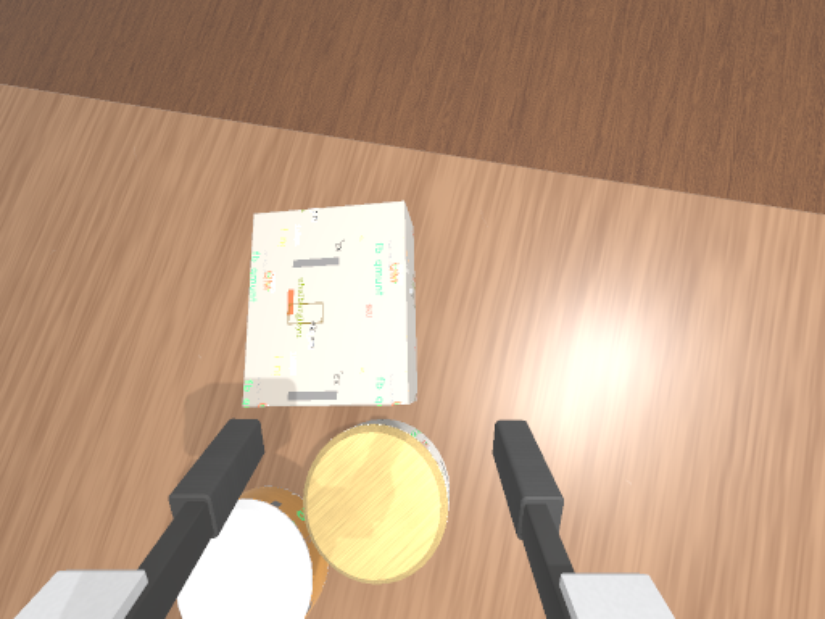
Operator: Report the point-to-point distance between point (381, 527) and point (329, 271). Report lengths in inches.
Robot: 5.9
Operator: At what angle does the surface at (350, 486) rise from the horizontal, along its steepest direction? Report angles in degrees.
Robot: 0
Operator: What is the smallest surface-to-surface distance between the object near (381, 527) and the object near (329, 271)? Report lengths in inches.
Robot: 0.5
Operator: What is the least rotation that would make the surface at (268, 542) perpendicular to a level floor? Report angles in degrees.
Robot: 90
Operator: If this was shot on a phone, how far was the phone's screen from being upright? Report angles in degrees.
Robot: 77
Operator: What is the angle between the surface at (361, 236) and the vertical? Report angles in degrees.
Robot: 90
